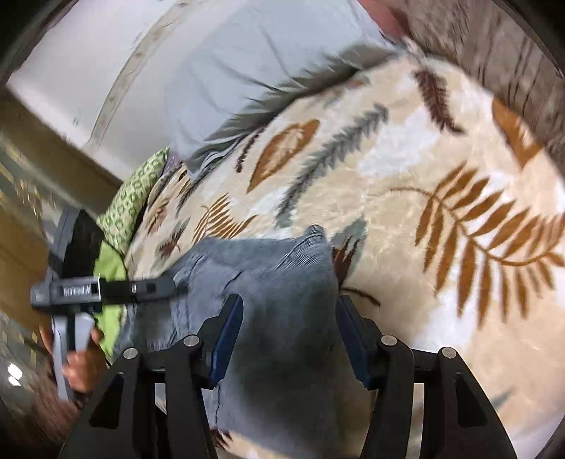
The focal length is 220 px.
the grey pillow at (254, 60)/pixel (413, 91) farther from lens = the grey pillow at (254, 60)
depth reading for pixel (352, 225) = 19.9 centimeters
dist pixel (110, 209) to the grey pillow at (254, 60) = 73.8 centimeters
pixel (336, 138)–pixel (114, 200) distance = 86.2 centimeters
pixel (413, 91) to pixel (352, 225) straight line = 25.2 centimeters
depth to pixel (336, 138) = 28.0 centimeters
